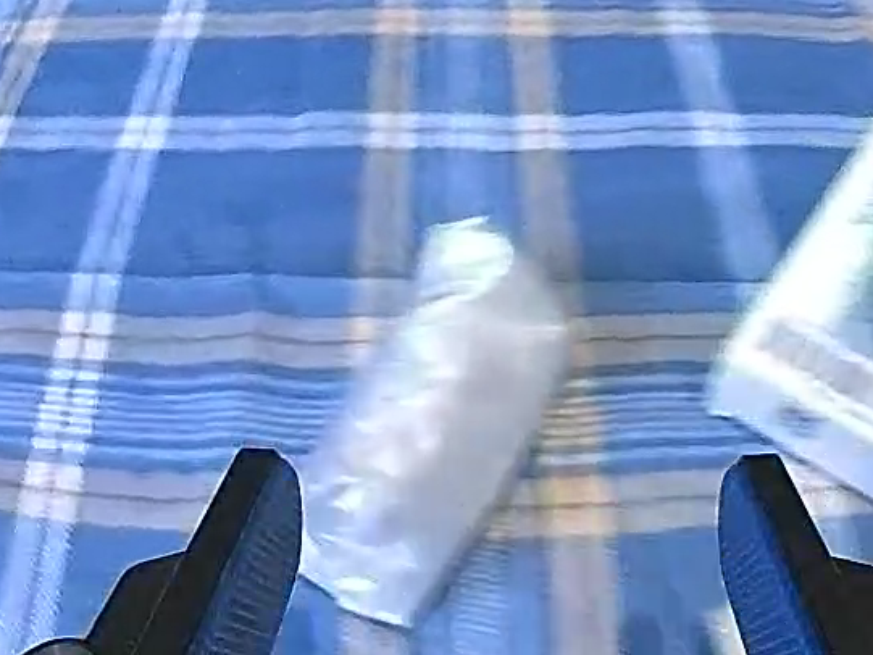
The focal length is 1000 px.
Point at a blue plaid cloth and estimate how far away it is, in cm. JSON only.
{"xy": [115, 215], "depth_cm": 23.1}
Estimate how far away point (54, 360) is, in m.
0.201
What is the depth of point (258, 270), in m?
0.221
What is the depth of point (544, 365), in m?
0.186
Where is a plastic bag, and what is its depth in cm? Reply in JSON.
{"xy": [428, 441], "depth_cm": 16.1}
